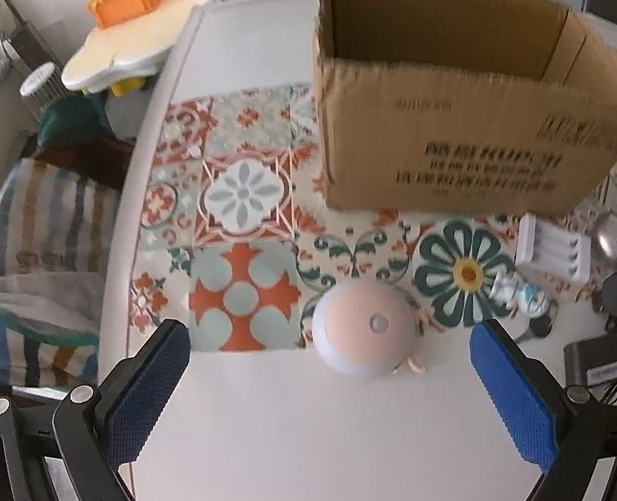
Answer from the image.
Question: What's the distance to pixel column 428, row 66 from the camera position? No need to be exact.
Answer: Looks like 11 inches.

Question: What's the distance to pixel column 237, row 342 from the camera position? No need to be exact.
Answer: Looks like 10 inches.

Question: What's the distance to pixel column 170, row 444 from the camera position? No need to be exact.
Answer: Looks like 9 inches.

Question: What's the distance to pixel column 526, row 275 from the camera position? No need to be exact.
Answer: Looks like 10 inches.

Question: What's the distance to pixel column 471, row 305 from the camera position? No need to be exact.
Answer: Looks like 10 inches.

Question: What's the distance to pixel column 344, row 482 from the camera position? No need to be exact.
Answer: Looks like 8 inches.

